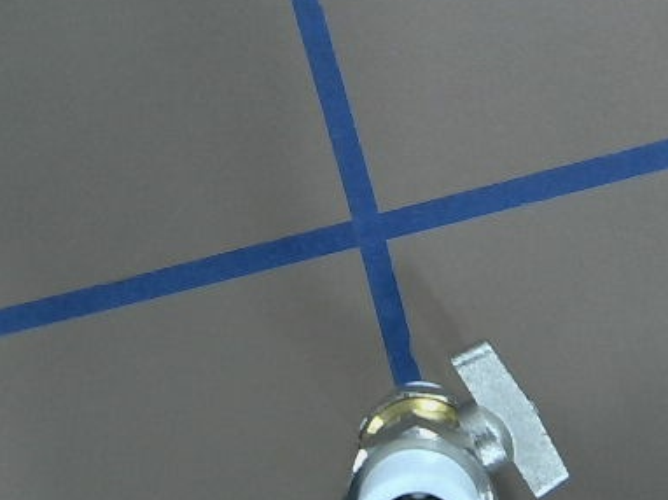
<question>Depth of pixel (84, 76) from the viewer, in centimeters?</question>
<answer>About 30.0 centimeters from the camera.</answer>
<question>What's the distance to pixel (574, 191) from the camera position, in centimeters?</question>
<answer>Pixel (574, 191) sits about 28.1 centimeters away.</answer>
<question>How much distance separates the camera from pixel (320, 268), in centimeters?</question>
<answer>29.5 centimeters or so.</answer>
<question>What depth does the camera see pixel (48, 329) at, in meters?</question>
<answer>Somewhere near 0.311 meters.</answer>
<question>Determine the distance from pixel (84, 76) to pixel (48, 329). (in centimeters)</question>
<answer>Somewhere around 9.6 centimeters.</answer>
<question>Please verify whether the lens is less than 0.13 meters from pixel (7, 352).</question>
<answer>no</answer>
